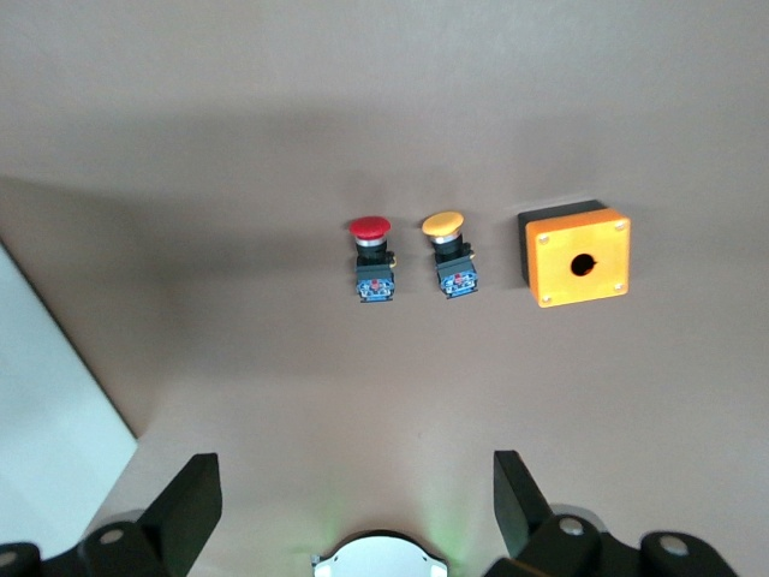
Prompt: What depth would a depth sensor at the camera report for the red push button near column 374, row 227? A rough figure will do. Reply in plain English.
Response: Roughly 0.42 metres.

